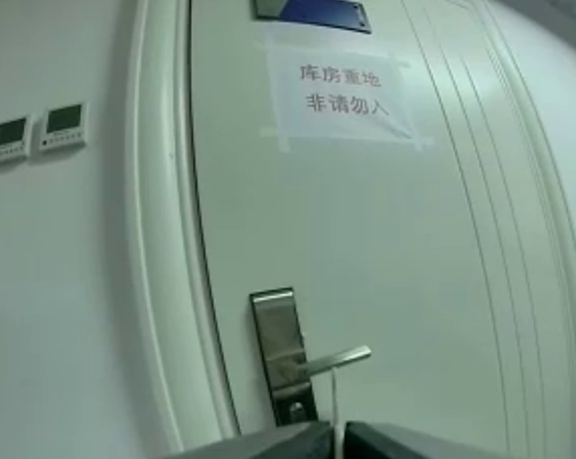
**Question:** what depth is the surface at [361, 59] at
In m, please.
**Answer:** 0.643 meters from the camera.

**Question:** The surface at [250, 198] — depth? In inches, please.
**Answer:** It's 20.0 inches away.

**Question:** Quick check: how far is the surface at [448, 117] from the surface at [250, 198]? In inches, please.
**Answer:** 20.1 inches

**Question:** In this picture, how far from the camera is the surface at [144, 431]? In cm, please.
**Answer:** Around 37.8 centimeters.

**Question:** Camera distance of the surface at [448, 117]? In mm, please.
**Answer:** It's 657 millimeters away.

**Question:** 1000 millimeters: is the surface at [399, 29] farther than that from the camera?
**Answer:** No.

